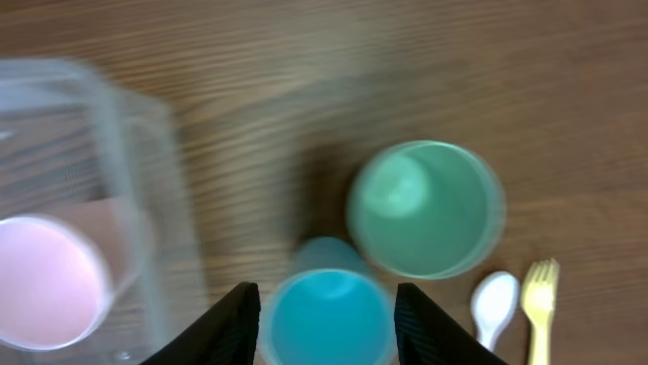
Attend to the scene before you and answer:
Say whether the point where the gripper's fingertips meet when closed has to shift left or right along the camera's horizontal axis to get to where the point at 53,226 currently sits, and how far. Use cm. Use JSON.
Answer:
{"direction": "left", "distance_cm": 14.1}

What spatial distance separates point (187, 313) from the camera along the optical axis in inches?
10.75

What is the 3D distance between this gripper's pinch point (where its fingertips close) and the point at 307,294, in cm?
17.7

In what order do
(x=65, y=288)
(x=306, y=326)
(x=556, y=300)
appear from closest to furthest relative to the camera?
(x=65, y=288)
(x=306, y=326)
(x=556, y=300)

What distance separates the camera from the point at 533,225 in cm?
26.3

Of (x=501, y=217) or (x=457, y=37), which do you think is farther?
(x=501, y=217)

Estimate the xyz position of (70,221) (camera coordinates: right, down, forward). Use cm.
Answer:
(-14.1, 2.3, 18.3)

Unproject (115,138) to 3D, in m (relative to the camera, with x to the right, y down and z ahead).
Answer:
(-0.156, -0.033, 0.248)

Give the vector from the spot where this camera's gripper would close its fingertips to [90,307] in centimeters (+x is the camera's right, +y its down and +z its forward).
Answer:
(-12.6, 3.4, 8.4)

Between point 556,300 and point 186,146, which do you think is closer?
point 186,146

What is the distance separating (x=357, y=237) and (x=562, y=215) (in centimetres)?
16.6

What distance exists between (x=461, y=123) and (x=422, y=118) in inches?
1.18

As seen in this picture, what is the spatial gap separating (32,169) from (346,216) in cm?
24.6

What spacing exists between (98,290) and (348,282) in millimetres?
170

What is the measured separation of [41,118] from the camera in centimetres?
24.4

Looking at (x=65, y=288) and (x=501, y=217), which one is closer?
(x=65, y=288)

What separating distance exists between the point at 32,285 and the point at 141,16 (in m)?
0.19

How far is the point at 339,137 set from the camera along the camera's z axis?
9.83 inches

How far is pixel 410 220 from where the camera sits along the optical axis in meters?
0.25

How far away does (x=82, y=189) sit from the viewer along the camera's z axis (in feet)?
0.83

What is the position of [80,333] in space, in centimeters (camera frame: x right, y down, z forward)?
(-13.3, 8.4, 18.0)

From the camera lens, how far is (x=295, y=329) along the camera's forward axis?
21.9cm

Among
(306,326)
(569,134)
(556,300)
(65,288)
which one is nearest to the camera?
(65,288)

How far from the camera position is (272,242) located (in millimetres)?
263

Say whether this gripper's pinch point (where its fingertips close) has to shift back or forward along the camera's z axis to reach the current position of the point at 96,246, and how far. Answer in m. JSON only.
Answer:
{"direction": "forward", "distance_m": 0.089}

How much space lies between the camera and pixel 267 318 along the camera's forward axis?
18.6 cm

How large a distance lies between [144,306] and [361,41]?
0.898 ft
